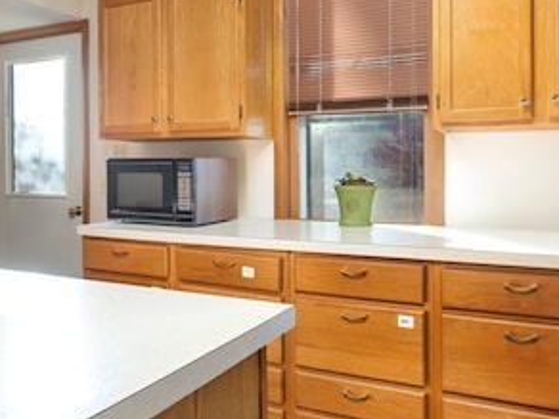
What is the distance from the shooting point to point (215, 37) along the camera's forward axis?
8.45ft

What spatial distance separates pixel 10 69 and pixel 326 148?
7.28 feet

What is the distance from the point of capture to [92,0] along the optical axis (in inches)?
131

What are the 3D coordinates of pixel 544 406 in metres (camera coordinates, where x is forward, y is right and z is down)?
(1.68, 0.81, 0.60)

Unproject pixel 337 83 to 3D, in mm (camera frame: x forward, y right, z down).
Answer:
(2621, 279, -588)

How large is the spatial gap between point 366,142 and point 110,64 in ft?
4.42

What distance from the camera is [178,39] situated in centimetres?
266

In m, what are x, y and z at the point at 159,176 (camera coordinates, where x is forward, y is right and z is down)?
(2.57, -0.53, -0.15)

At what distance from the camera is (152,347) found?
2.52 ft

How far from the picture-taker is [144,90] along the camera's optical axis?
9.09ft

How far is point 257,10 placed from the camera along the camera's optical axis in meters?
2.61

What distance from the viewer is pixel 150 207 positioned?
2.60 metres

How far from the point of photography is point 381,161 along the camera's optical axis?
8.53 ft

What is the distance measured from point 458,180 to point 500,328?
822 millimetres

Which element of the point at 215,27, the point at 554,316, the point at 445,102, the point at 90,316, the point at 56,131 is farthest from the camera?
the point at 56,131

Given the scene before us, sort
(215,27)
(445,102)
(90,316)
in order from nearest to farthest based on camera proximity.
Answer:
(90,316) < (445,102) < (215,27)

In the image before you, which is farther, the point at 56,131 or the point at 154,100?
the point at 56,131

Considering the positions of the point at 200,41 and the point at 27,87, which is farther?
the point at 27,87

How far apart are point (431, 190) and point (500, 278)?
77 cm

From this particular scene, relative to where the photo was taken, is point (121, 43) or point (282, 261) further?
point (121, 43)

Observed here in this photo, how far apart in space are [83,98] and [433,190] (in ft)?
6.93

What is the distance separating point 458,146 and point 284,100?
0.87m

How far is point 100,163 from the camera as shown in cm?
334
